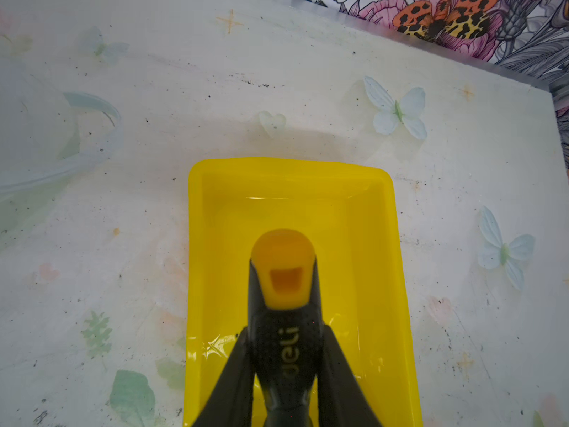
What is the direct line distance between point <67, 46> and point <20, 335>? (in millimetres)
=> 260mm
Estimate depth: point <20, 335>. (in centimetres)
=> 20.0cm
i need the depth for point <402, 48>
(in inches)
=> 14.2in
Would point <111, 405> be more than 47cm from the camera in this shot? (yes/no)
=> no
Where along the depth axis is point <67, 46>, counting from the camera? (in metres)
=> 0.246m
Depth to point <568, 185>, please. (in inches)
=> 15.7in
